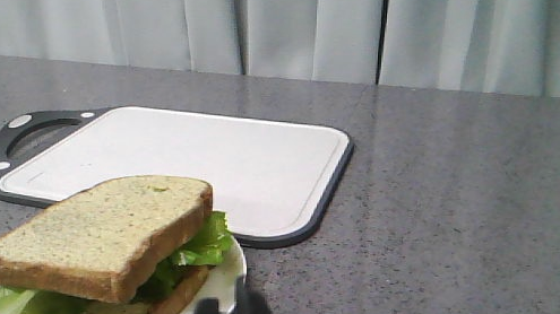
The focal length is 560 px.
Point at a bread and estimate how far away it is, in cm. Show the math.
Location: (97, 242)
Opposite edges: (16, 286), (212, 197)
Size in pixels = √((212 − 16)² + (286 − 197)²) = 215 px
Physical size ≈ 13.4 cm
Distance = focal length × physical size / size in pixels = 560 × 13.4 / 215 = 34.9 cm
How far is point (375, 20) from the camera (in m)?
0.739
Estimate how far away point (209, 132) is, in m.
0.627
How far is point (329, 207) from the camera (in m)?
0.484
